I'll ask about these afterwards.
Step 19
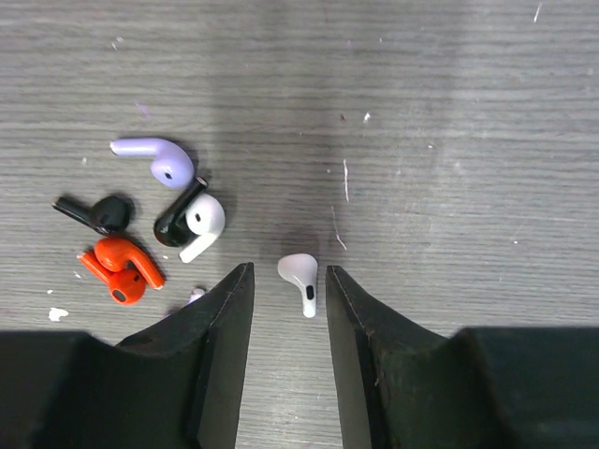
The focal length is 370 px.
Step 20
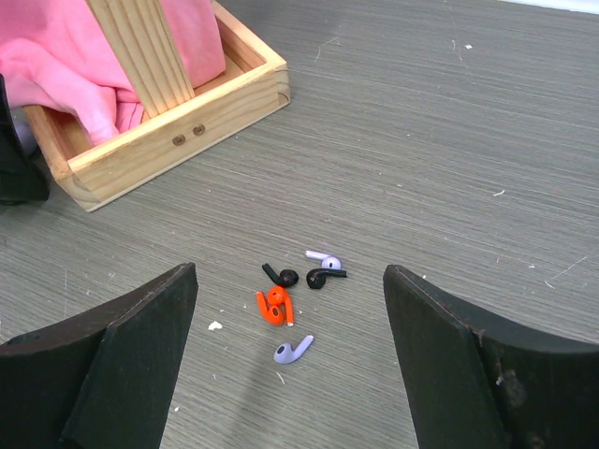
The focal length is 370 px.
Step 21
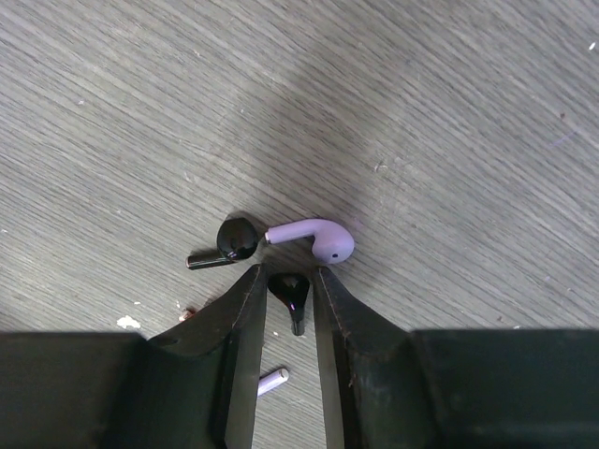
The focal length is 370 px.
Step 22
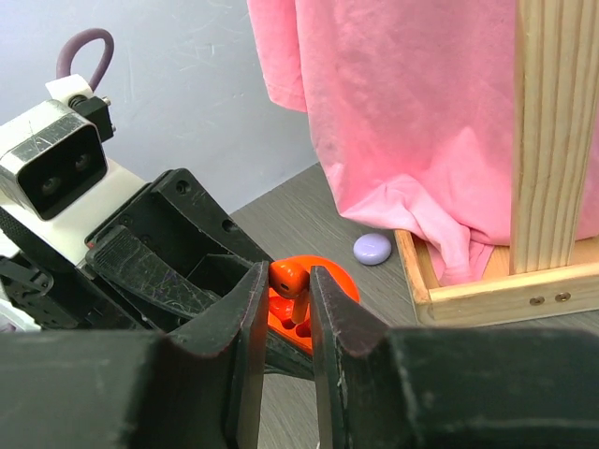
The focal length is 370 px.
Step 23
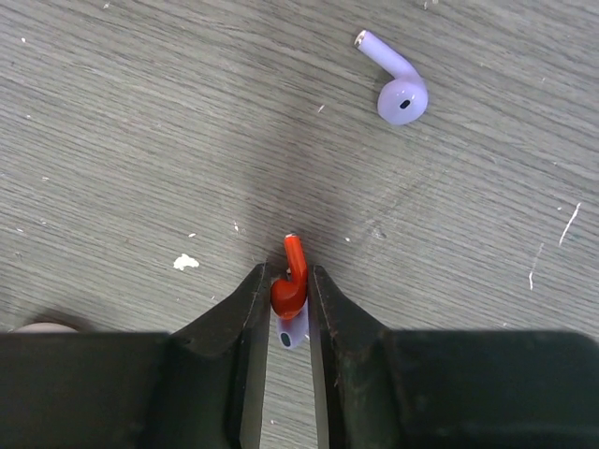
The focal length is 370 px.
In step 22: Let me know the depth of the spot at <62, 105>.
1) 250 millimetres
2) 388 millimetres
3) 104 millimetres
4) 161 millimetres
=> 4
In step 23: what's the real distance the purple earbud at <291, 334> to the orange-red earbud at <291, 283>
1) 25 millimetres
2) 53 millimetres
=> 1
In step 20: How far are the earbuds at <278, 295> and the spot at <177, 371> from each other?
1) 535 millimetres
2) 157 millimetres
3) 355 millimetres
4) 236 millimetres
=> 2
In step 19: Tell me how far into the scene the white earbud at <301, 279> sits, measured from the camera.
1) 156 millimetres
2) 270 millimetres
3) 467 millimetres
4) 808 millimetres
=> 1
